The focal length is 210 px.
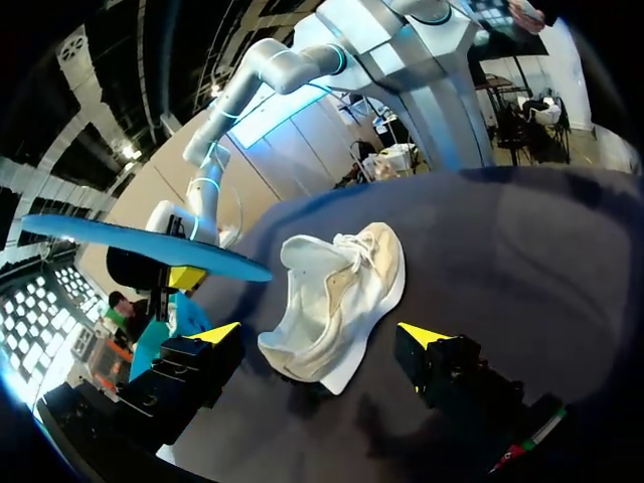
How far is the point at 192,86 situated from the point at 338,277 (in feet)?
23.281

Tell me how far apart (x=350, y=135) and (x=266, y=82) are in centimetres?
276.6

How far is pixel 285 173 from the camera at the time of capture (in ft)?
7.739

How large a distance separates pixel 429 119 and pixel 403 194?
37.8cm

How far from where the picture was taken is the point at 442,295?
0.251 metres

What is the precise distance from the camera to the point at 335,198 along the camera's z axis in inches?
27.73

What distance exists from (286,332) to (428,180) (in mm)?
464

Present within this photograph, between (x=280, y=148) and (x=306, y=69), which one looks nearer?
(x=306, y=69)

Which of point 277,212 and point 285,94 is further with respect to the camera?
point 277,212

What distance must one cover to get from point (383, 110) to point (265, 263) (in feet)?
8.540

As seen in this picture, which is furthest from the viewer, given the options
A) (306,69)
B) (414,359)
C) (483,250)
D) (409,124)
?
(409,124)

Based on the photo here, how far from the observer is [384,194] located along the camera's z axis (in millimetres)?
536

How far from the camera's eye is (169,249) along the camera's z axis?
0.124 metres

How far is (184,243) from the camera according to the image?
0.128 m

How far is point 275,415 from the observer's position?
0.245 meters

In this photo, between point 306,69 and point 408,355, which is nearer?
point 408,355

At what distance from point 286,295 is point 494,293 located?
15.91 inches

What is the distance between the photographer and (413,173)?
6.915ft

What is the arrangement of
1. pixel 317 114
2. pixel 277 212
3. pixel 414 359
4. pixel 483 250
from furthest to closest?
pixel 317 114, pixel 277 212, pixel 483 250, pixel 414 359

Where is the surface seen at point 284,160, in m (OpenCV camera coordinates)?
(-0.426, -1.020, 2.354)

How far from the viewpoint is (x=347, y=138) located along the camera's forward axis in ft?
9.164

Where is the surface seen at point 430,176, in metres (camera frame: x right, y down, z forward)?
(0.281, -0.179, 0.472)

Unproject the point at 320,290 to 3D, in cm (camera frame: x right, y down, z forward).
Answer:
(0.0, 5.9, 28.6)
